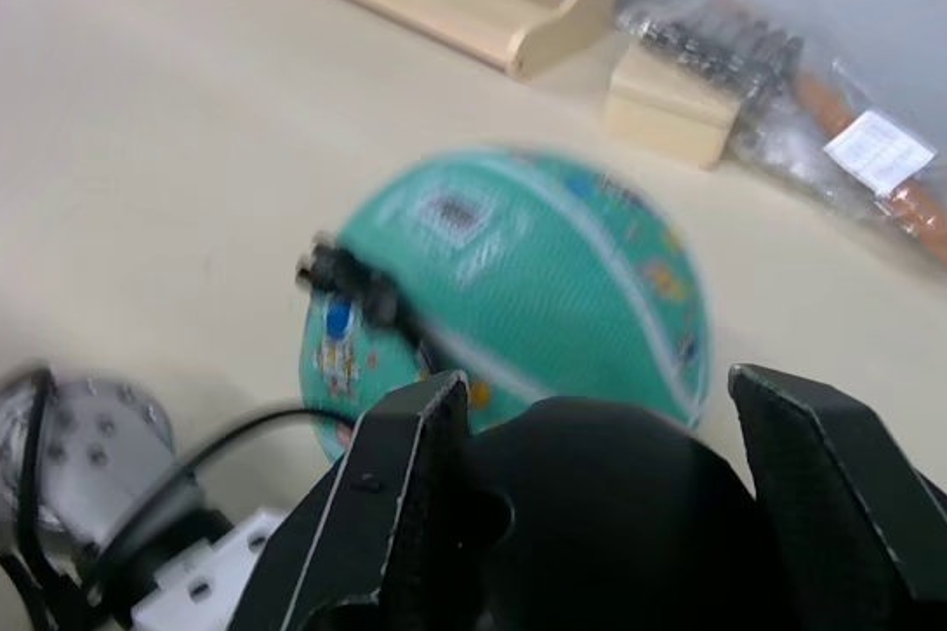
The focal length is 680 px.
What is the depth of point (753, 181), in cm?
55.4
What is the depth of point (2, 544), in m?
0.237
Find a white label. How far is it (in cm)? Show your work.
Pixel: (873, 150)
Opposite edges: (848, 127), (909, 176)
Size in the image = sqrt((909 - 848)**2 + (176 - 127)**2) = 78 px
True size ~ 6.0 cm
Distance from the camera = focal length * true size / size in the image = 680 * 6.0 / 78 = 52.3 cm
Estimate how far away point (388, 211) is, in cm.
25.3
